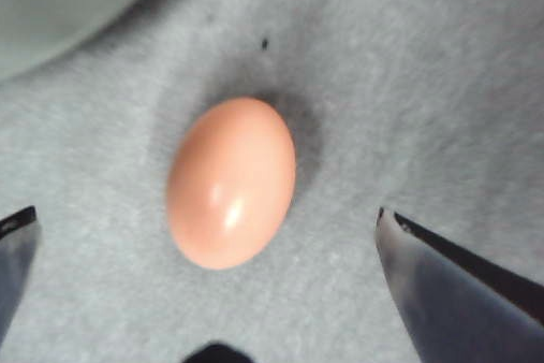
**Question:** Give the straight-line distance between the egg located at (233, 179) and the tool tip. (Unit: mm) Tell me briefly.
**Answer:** 28mm in a straight line.

